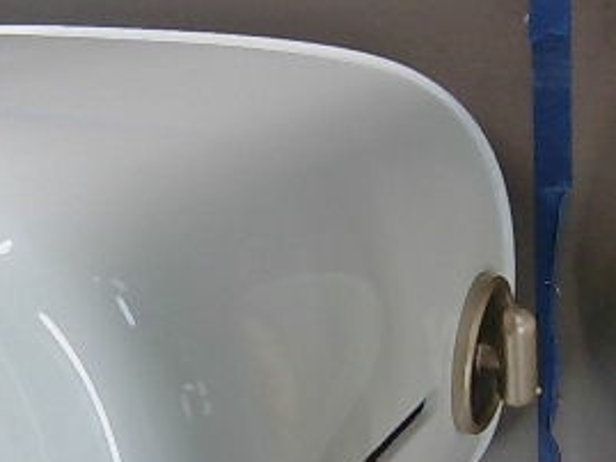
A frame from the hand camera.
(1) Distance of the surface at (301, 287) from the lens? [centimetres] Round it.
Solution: 19 cm.
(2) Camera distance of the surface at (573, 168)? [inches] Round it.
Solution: 11 in.
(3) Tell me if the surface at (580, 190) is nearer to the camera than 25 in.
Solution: Yep.
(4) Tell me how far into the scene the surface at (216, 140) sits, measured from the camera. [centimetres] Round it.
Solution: 20 cm.
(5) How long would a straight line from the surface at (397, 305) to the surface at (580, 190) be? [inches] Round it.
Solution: 3 in.
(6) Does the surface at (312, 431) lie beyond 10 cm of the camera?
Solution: Yep.
